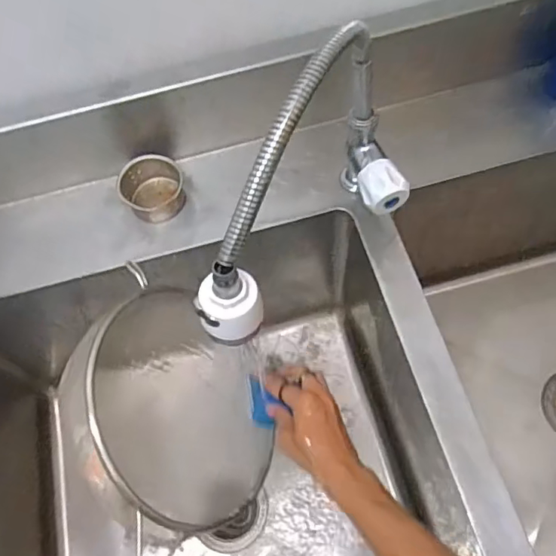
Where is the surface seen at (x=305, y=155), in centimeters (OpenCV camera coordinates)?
(3.4, -15.1, 66.0)

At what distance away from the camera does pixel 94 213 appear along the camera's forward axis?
26.47 inches

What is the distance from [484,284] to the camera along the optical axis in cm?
92.6

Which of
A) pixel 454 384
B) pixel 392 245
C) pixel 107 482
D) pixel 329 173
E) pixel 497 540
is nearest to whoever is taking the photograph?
pixel 107 482

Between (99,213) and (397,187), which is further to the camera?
(99,213)

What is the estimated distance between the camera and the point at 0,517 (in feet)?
2.002

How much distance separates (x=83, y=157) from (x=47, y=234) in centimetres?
11.0

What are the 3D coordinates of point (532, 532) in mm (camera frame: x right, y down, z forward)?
(368, 368, 774)

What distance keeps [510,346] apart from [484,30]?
1.633 feet

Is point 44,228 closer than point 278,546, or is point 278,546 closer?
point 44,228

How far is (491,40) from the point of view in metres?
0.629

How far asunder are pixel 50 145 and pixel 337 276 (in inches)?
16.54

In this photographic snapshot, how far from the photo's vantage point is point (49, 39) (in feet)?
3.170

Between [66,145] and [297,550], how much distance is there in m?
0.628

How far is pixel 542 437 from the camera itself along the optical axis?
797mm

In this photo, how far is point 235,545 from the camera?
0.761 m

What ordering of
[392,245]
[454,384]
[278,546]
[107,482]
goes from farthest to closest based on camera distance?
[278,546], [392,245], [454,384], [107,482]

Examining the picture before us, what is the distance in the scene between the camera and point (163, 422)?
788mm

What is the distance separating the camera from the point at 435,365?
530mm

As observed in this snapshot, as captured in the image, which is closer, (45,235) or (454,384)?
(454,384)

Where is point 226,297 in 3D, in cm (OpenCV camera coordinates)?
(-3.7, 1.4, 37.9)

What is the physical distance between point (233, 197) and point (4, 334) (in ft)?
1.083

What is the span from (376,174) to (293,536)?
524mm
